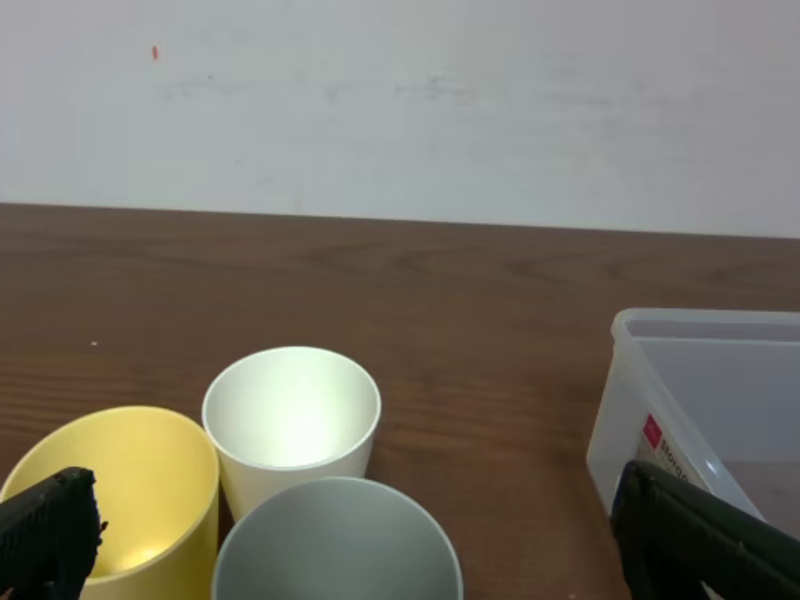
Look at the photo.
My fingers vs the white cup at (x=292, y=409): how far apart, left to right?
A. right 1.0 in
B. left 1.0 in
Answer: B. left 1.0 in
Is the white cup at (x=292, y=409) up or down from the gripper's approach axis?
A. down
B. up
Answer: A. down
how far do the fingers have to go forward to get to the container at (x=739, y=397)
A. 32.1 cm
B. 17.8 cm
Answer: B. 17.8 cm
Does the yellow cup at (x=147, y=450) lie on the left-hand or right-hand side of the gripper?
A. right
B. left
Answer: B. left
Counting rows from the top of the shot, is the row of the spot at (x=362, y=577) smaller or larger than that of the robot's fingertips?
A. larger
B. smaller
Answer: A. larger
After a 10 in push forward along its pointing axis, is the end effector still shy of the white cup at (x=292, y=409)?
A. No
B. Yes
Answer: A. No
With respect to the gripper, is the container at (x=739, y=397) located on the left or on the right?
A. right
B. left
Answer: A. right
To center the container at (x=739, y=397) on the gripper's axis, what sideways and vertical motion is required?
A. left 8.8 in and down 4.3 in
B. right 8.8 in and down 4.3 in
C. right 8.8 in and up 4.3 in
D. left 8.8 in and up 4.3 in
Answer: B. right 8.8 in and down 4.3 in
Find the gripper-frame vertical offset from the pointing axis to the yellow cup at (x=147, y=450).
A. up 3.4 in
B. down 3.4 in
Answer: B. down 3.4 in
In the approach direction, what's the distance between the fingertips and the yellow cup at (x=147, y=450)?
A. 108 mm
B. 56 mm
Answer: A. 108 mm
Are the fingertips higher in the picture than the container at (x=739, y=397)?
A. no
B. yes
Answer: A. no
